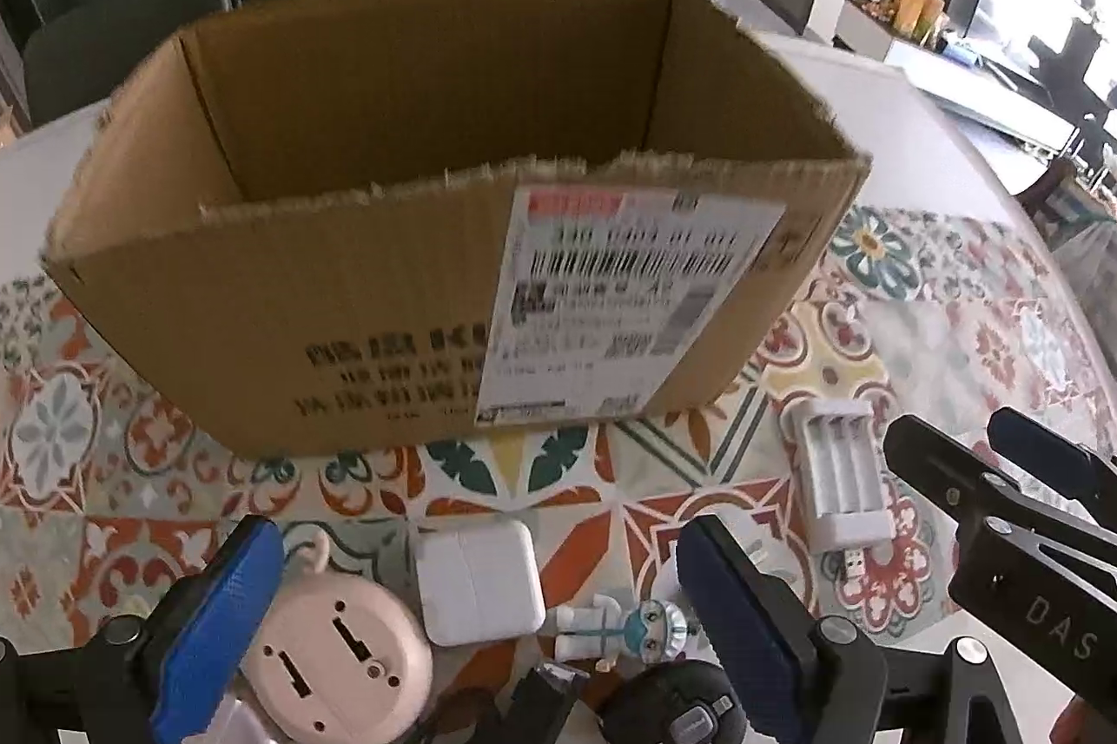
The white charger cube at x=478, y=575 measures 0.044 m across.
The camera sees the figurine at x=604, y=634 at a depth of 0.181 m.
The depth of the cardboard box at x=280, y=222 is 0.107 m.
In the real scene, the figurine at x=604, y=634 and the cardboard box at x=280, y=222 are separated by 0.175 m, point to point.
